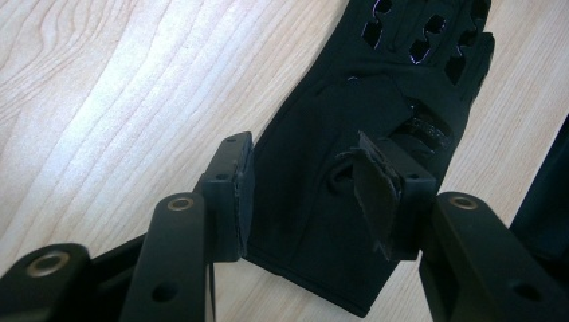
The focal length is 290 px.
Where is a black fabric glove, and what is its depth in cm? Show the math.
Pixel: (389, 83)
Endpoints: (294, 89), (445, 171)
Size in pixels = √((445 - 294)² + (171 - 89)²) = 172 px
Actual size ≈ 9.7 cm
Depth = focal length × actual size / size in pixels = 290 × 9.7 / 172 = 16.4 cm
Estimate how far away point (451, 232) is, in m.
0.064
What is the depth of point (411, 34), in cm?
17.1
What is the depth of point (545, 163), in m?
0.203
